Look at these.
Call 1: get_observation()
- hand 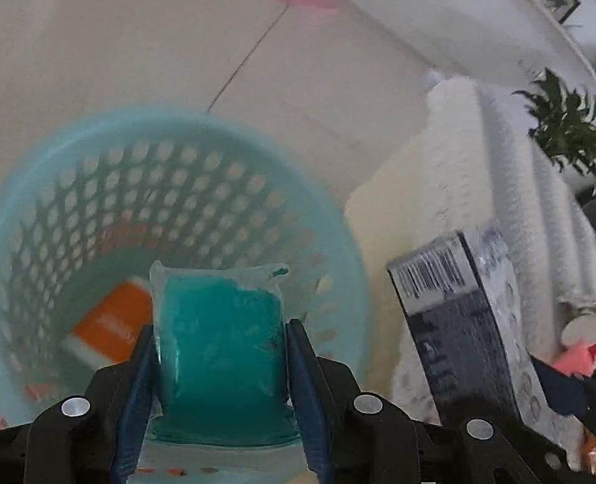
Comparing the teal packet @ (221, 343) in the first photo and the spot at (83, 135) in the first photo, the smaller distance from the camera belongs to the teal packet @ (221, 343) in the first photo.
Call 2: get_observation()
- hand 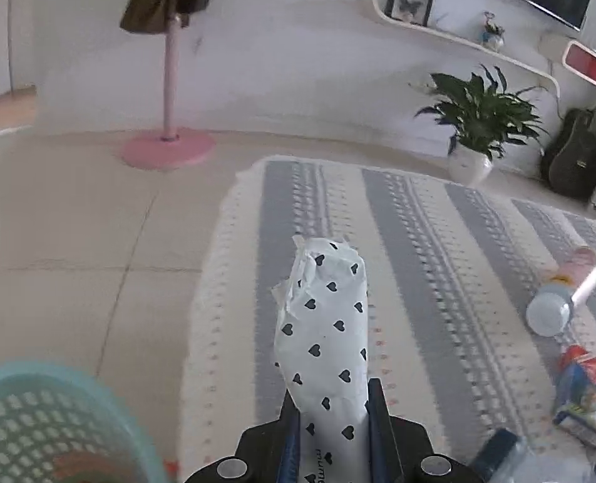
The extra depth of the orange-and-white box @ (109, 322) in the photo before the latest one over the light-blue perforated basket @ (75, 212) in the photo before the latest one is 9.6 cm.
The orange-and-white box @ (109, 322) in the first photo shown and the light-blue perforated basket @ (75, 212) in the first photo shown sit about 14.9 cm from each other.
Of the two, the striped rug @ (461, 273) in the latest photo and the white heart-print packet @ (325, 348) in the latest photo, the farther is the striped rug.
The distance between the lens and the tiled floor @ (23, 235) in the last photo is 93.5 cm.
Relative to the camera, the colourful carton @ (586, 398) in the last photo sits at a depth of 22.4 cm.
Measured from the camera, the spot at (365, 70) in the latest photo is 150.9 cm away.
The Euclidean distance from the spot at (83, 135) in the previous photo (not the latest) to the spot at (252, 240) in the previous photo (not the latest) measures 17.7 cm.
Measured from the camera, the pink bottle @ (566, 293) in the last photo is 29.4 cm away.
